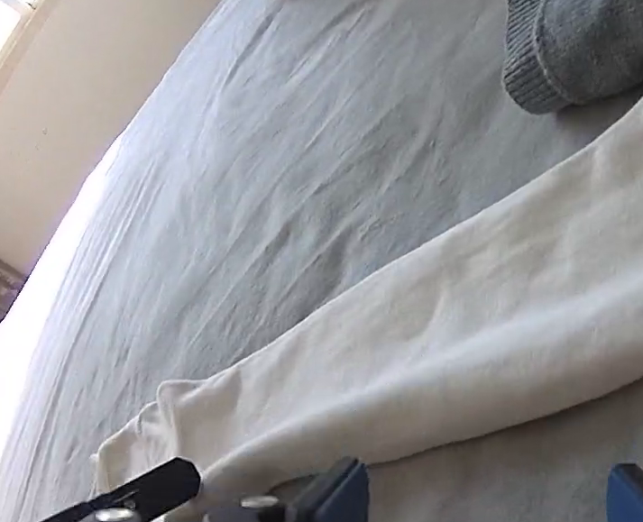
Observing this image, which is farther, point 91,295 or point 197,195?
point 91,295

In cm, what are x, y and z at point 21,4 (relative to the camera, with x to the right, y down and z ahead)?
(-124.5, -100.9, 234.8)

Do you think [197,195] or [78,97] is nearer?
[197,195]

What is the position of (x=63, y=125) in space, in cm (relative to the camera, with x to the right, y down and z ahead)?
(-104.9, -53.7, 250.8)

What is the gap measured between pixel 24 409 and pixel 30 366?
0.121 metres

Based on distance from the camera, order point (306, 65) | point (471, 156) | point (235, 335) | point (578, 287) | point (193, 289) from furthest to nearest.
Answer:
point (306, 65) > point (193, 289) > point (235, 335) > point (471, 156) > point (578, 287)

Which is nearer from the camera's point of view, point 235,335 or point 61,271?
point 235,335

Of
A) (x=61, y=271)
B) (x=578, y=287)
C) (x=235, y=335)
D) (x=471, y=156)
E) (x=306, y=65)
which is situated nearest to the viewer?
(x=578, y=287)

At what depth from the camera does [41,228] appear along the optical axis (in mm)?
2697

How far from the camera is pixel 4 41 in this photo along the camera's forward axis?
2.404m

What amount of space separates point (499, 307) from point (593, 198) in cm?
5.0

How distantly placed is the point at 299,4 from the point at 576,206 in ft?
2.014

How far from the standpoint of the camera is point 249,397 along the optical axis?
1.093ft

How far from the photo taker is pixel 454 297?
0.245 meters

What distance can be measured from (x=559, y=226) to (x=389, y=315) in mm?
83

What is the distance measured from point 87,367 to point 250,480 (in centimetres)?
43.7

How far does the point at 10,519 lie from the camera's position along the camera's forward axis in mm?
670

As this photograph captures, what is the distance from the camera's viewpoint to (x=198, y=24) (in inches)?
93.64

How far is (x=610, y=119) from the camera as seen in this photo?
0.752 ft

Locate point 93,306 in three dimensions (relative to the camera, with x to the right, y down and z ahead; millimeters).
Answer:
(-275, 49, 769)

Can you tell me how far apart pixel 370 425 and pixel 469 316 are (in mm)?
52

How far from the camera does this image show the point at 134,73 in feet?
8.030

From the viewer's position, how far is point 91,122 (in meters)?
2.515
